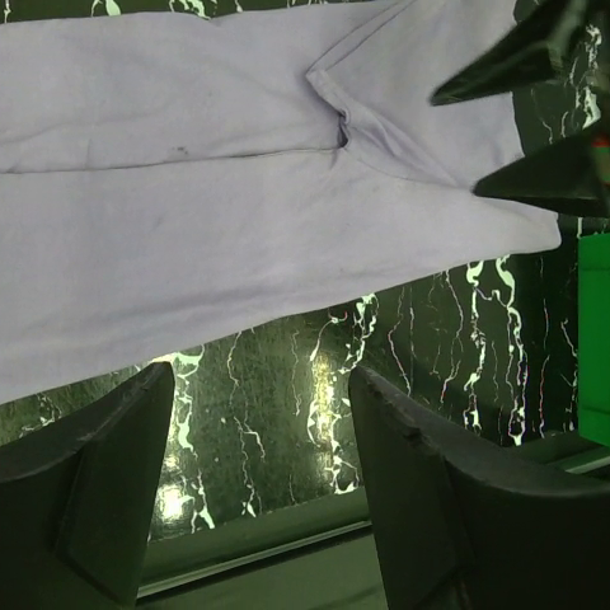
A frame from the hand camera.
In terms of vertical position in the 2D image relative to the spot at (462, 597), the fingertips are further up.
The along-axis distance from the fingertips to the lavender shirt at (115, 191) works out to 188 millimetres.
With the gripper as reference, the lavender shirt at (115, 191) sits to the left.
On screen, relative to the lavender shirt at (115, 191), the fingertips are lower.
